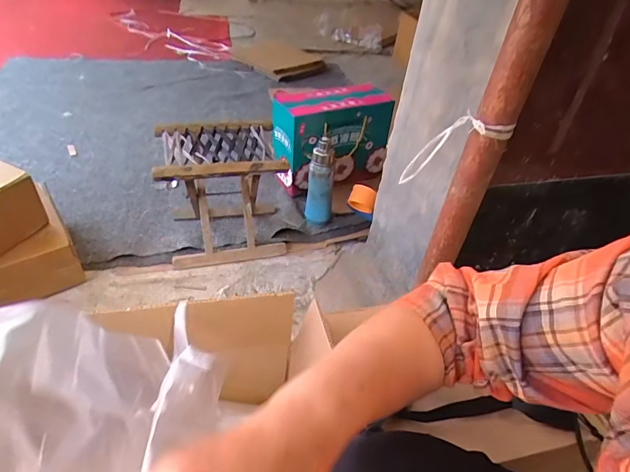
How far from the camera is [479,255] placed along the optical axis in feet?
2.381

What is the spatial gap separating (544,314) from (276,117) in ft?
3.473

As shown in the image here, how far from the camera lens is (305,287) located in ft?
3.317

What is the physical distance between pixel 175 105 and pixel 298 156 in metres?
0.782

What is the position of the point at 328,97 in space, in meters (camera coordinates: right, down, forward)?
(0.038, -0.406, 1.195)

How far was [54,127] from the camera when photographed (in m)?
1.453

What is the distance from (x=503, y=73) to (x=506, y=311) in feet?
0.978

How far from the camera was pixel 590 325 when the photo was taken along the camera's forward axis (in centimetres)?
22.9

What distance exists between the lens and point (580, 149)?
60.4cm

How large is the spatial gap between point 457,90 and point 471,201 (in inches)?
6.49

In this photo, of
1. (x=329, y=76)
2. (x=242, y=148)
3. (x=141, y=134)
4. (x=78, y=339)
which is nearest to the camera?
(x=78, y=339)

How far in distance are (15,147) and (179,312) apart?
1.188m

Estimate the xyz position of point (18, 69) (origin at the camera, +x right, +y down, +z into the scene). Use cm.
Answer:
(-125.5, -70.4, 172.8)

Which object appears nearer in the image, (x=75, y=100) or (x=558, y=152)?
(x=558, y=152)

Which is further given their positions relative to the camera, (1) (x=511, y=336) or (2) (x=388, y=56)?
(2) (x=388, y=56)

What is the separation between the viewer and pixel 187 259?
1.001m

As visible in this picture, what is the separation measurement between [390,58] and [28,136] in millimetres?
2076

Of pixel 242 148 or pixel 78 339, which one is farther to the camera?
pixel 242 148

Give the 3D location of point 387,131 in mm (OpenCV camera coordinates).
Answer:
(223, -322, 1259)

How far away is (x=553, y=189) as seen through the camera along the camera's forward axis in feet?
2.132

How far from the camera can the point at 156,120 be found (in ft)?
5.200

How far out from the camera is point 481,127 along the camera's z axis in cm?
48.9

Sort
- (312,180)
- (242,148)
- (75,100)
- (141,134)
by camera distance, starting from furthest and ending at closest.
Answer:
(75,100)
(141,134)
(312,180)
(242,148)
